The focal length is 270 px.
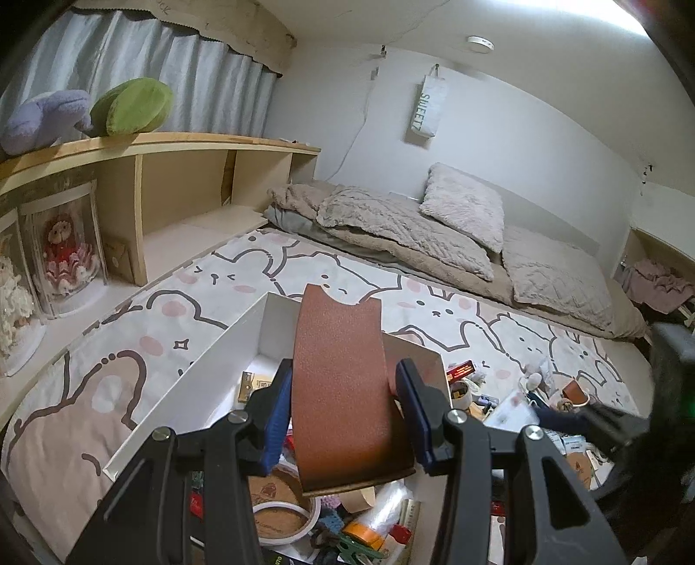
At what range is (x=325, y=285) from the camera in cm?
67.5

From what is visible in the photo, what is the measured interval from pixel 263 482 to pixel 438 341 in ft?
1.567

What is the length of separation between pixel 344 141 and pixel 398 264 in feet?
2.379

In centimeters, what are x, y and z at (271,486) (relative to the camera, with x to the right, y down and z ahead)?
(-7.1, 18.2, 20.5)

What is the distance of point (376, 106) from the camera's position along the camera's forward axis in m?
1.026

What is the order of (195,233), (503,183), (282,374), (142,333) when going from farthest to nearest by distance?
(503,183) → (195,233) → (142,333) → (282,374)

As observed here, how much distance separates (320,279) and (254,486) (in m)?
0.542

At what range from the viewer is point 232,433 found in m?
0.069

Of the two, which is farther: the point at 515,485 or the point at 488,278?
the point at 488,278

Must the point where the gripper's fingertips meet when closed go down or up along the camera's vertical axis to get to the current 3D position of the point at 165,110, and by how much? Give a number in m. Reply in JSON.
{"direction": "up", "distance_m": 0.346}

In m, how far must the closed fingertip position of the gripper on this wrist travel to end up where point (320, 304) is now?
0.035

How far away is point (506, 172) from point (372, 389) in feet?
4.535

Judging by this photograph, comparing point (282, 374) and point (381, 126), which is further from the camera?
point (381, 126)

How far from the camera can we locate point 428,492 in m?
0.213

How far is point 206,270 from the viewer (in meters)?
0.541

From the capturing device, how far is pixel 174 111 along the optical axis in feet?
1.832

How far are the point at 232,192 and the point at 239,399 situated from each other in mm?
964

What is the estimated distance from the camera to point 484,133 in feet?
3.188

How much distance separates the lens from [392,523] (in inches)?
7.63

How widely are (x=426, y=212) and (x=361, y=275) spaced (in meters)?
0.424

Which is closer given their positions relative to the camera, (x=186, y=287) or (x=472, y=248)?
(x=186, y=287)

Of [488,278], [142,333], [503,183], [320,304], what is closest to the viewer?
[320,304]

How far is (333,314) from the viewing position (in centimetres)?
13.8

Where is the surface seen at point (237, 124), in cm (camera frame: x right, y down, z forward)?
(-45.4, -73.5, 88.8)

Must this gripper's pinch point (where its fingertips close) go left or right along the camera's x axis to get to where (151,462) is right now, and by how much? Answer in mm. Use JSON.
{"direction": "left", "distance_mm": 55}

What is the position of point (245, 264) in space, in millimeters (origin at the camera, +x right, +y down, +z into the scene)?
(-251, -86, 637)

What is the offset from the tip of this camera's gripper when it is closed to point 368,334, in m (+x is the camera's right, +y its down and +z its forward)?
(0.012, -0.017, 0.000)
